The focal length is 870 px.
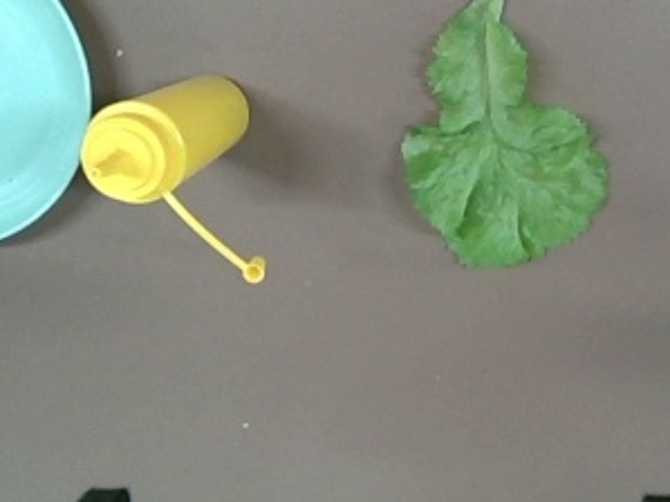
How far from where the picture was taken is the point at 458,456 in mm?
594

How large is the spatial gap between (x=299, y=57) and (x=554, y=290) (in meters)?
0.22

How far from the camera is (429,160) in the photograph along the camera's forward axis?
523 millimetres

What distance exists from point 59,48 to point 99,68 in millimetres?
25

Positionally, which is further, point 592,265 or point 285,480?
point 285,480

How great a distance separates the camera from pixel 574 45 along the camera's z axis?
50.1cm

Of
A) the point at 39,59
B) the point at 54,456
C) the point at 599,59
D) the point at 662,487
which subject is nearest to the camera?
the point at 599,59

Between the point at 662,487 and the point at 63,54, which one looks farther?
the point at 662,487

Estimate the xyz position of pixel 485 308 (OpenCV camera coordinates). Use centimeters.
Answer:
(9.8, 3.7, 55.9)

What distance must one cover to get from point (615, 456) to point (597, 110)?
0.780 feet

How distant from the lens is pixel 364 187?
545 millimetres

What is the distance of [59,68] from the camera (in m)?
0.54

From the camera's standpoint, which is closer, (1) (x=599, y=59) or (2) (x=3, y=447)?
(1) (x=599, y=59)

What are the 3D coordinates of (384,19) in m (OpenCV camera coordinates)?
(0.030, -0.138, 0.511)

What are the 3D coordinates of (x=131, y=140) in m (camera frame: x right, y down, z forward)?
(-0.088, -0.049, 0.394)

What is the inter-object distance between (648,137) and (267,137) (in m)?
0.23

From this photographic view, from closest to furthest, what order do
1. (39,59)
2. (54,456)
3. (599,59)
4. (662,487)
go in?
(599,59), (39,59), (662,487), (54,456)

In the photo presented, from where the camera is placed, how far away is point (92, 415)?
0.62 m

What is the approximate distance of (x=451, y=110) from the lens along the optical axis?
20.27 inches

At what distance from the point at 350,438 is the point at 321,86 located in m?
0.24

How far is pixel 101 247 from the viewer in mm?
579

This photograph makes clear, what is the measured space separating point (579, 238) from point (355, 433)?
201 millimetres

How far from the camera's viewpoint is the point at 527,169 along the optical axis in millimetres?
518
